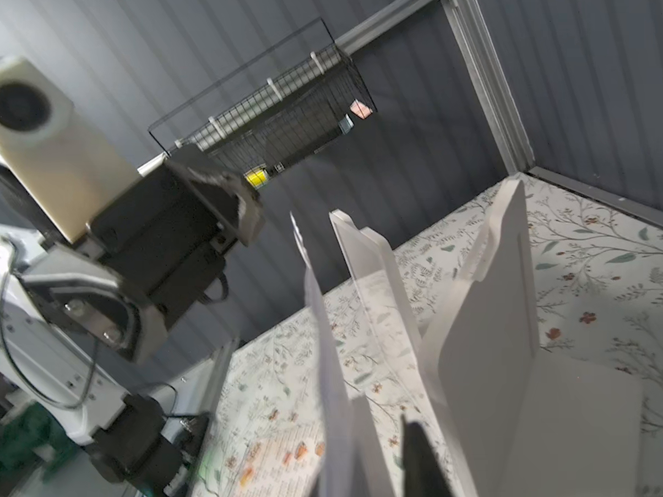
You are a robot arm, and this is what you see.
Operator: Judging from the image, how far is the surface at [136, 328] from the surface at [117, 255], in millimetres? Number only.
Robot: 46
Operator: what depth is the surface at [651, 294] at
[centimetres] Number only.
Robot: 34.2
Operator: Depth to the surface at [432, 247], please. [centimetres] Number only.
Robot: 68.4
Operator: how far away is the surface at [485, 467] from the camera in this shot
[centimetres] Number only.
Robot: 26.1
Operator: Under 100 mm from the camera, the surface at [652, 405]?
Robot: no
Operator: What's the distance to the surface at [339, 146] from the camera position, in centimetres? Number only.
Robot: 72.5
